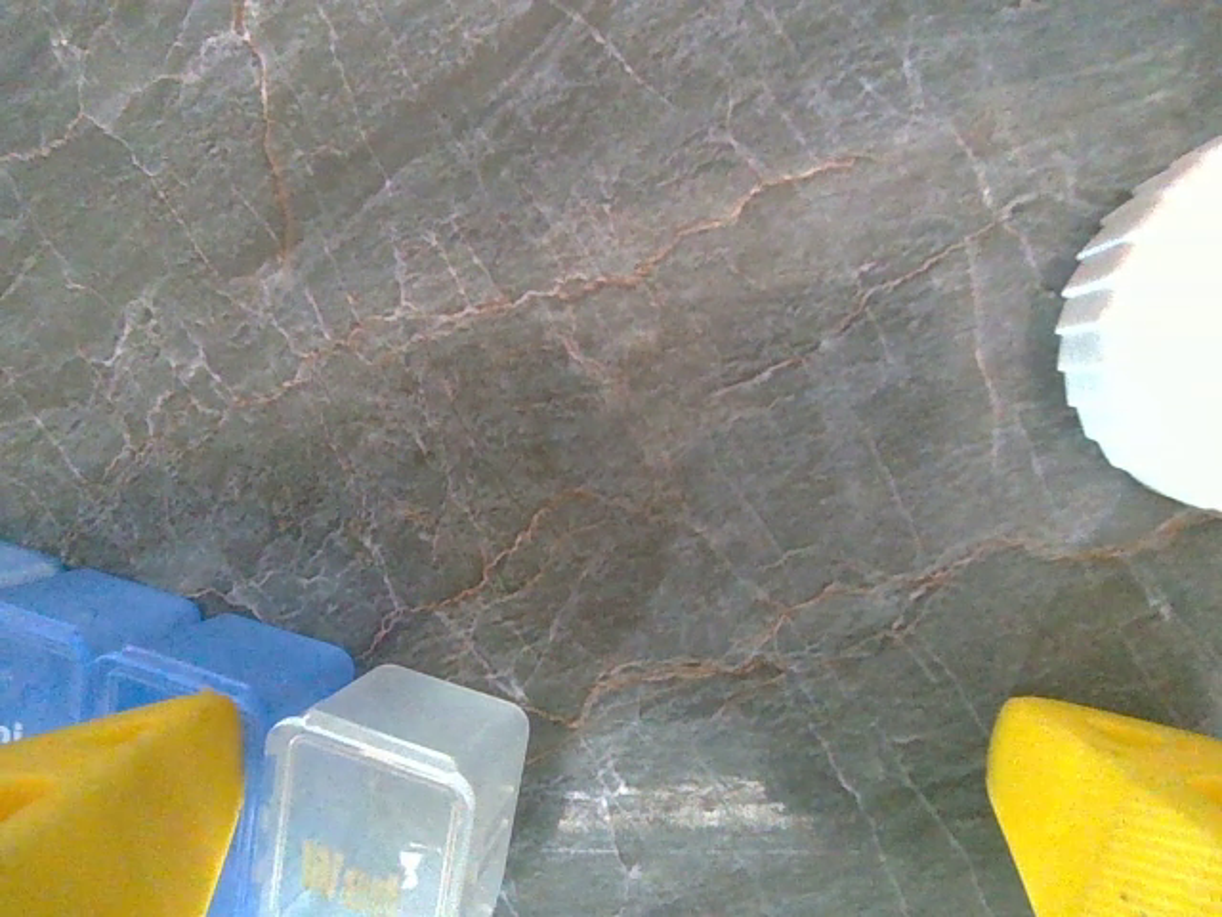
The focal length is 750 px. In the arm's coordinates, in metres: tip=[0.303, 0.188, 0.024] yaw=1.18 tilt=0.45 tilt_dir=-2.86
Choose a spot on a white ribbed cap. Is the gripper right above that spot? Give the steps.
White ribbed cap: at (1156, 354)
Where the gripper would land: (644, 697)
Gap right in the picture: about 0.054 m
Gap up in the picture: about 0.047 m
Picture right, in the arm's axes = (cos(yaw), sin(yaw)) = (cos(1.18), sin(1.18)) = (0.381, 0.925)
Picture up, in the arm's axes = (-sin(yaw), cos(yaw)) = (-0.925, 0.381)
Move = gap right * picture right + gap up * picture up = 0.054 * (0.381, 0.925) + 0.047 * (-0.925, 0.381) = (-0.023, 0.068) m
Target = tip + move = (0.303, 0.188) + (-0.023, 0.068) = (0.280, 0.256) m
Distance to move = sqrt((-0.023)^2 + 0.068^2) = 0.072 m
Lined up (within 0.02 m)? 0.072 >= 0.02, so no
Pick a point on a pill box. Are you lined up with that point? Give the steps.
Pill box: at (172, 660)
Where the gripper would land: (644, 697)
Gap right in the picture: about -0.060 m
Gap up in the picture: about 0.008 m
Picture right, in the arm's axes = (cos(yaw), sin(yaw)) = (cos(1.18), sin(1.18)) = (0.381, 0.925)
Picture up, in the arm's axes = (-sin(yaw), cos(yaw)) = (-0.925, 0.381)
Move = gap right * picture right + gap up * picture up = -0.060 * (0.381, 0.925) + 0.008 * (-0.925, 0.381) = (-0.030, -0.052) m
Target = tip + move = (0.303, 0.188) + (-0.030, -0.052) = (0.273, 0.136) m
Distance to move = sqrt((-0.030)^2 + (-0.052)^2) = 0.060 m
Lined up (within 0.02 m)? 0.060 >= 0.02, so no
